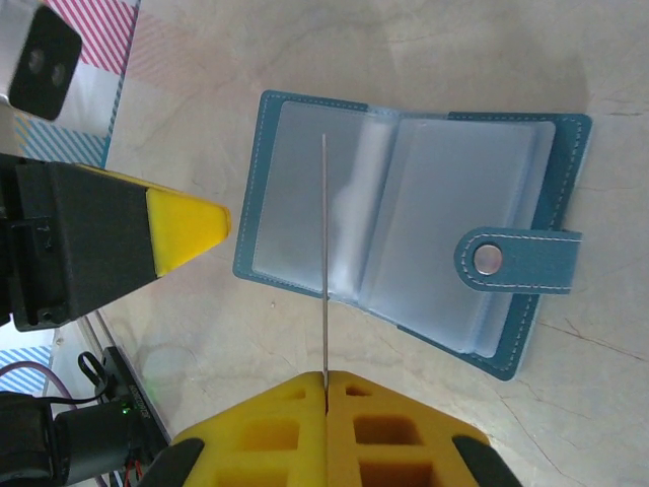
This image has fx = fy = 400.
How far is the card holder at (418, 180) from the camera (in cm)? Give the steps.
Actual size ≈ 15.6 cm
Opposite edges: (243, 214), (575, 250)
Size in pixels = √((575 - 243)² + (250 - 214)²) = 334 px
Distance = focal length × actual size / size in pixels = 400 × 15.6 / 334 = 18.7 cm
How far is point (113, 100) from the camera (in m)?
0.542
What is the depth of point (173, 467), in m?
0.057
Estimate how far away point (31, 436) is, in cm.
31.0
